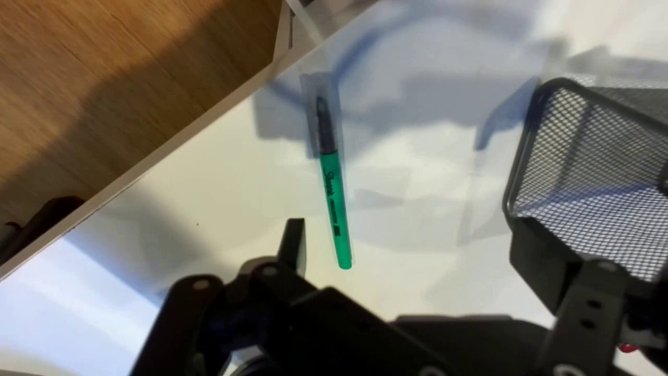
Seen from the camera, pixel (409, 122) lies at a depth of 208 millimetres.
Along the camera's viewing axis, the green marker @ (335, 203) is 224 millimetres out.
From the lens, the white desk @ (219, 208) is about 230 millimetres away.
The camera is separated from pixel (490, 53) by 190 millimetres.
